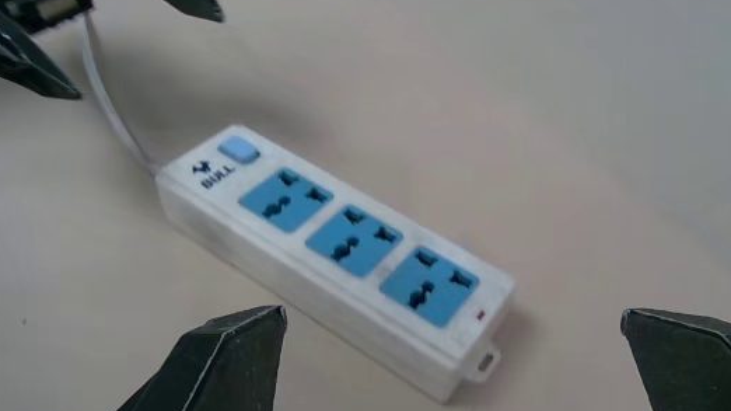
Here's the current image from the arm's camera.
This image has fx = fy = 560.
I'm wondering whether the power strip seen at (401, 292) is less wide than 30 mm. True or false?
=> False
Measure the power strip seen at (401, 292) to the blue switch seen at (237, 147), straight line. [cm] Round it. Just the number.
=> 12
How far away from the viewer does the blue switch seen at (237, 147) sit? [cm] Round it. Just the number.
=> 27
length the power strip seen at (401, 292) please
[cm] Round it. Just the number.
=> 18
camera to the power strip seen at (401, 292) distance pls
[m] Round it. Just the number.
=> 0.23
